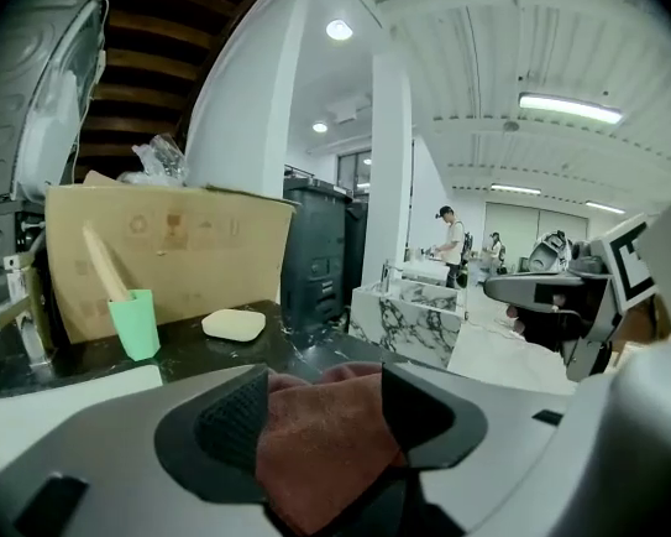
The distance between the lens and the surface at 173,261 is 27 cm.
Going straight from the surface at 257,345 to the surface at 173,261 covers 22 cm.
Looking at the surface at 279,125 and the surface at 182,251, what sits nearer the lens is the surface at 182,251.
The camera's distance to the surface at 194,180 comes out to 118 cm.
